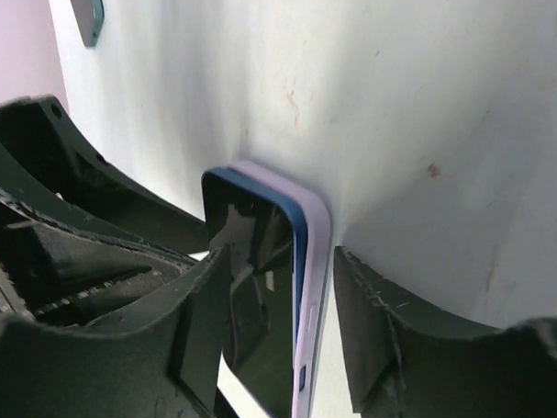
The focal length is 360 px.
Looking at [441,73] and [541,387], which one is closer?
[541,387]

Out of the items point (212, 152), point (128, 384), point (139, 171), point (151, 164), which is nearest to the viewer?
point (128, 384)

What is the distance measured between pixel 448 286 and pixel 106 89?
37.2 centimetres

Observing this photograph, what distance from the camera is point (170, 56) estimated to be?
0.237 metres

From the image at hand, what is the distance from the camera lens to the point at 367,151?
127 mm

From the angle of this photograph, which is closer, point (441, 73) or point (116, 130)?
point (441, 73)

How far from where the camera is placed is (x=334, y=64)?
0.427 ft

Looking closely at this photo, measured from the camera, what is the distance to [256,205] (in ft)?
0.526

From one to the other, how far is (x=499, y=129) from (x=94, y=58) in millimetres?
406

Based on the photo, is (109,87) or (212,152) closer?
(212,152)

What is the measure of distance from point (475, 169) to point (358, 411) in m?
0.076

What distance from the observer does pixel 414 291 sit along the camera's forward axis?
0.125 m

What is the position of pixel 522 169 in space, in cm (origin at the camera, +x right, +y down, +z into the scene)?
(6.2, -1.0, 9.0)

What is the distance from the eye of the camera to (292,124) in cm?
15.6

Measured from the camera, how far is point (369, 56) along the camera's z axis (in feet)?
0.387

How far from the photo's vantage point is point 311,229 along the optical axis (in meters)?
0.144

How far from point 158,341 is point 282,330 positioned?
0.113 m

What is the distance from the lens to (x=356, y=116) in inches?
5.03

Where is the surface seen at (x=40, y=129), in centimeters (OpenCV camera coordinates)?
(-12.1, -4.0, 18.3)

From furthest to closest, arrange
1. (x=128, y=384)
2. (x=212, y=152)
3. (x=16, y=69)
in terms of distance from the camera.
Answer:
(x=16, y=69) > (x=212, y=152) > (x=128, y=384)

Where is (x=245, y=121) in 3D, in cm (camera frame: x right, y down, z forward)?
(-1.7, -4.4, 18.4)

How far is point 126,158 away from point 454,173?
34.2 centimetres
